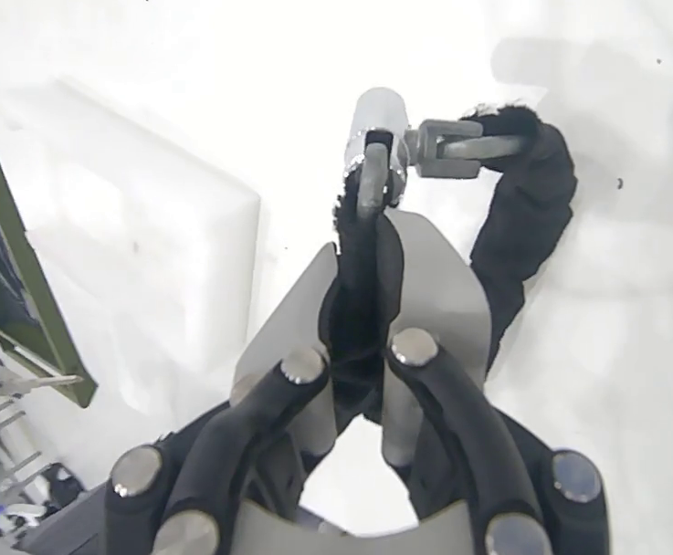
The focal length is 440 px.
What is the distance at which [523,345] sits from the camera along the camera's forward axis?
0.775ft

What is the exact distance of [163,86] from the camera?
0.994 feet

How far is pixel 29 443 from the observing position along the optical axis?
14.277ft

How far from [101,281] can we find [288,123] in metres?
0.26

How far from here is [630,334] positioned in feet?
0.66

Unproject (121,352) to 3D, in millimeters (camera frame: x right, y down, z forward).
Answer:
(-265, 94, 551)

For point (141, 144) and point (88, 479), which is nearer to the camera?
point (141, 144)

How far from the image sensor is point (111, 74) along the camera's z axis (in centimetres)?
33.1

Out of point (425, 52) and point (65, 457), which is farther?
point (65, 457)

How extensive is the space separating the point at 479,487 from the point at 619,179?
164 millimetres

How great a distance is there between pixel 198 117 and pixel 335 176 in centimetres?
11.4

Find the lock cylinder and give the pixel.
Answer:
(380, 125)

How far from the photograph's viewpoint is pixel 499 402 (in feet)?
0.86

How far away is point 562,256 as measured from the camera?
203 mm

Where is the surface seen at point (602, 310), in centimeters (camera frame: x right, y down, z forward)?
(12.7, 1.7, 20.3)

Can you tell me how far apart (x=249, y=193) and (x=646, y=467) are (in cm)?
28.3

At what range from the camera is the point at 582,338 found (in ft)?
0.70

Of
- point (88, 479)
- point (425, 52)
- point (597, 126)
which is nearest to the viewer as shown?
point (597, 126)
